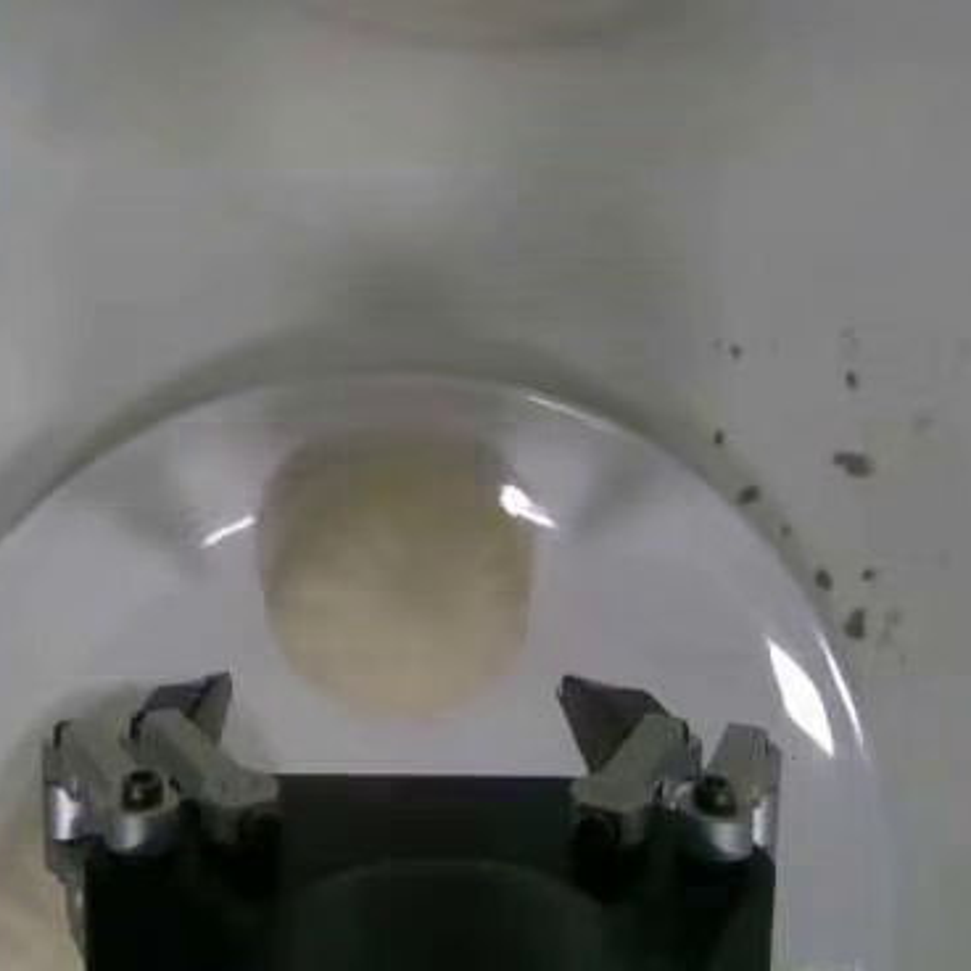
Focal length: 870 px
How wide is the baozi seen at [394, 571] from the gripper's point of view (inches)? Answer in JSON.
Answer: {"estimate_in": 3.4}
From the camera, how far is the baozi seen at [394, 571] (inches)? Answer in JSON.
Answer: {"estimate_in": 10.7}
